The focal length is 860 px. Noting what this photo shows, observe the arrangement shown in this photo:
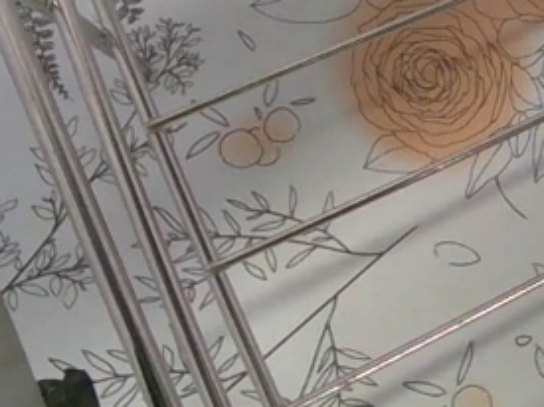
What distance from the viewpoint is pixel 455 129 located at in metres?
0.200

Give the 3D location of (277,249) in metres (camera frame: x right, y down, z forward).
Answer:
(0.002, 0.010, 0.198)

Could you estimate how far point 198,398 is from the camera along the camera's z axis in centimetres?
19.4

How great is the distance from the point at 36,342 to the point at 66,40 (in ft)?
0.213

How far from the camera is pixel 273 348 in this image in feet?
0.640

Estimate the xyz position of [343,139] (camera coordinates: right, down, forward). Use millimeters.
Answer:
(17, -15, 201)

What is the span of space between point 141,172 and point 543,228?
92mm

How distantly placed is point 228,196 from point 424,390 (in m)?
0.061

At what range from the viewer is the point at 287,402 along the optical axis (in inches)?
7.62

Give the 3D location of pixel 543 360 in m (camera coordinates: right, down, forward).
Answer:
(0.062, 0.037, 0.193)

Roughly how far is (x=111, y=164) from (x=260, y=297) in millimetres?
43

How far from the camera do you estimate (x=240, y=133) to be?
0.661 ft

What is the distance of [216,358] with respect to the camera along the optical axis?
0.639 ft

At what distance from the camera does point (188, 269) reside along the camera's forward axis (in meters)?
0.198

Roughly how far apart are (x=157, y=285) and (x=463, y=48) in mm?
88

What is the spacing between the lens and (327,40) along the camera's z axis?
0.204 m

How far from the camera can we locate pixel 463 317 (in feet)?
0.634
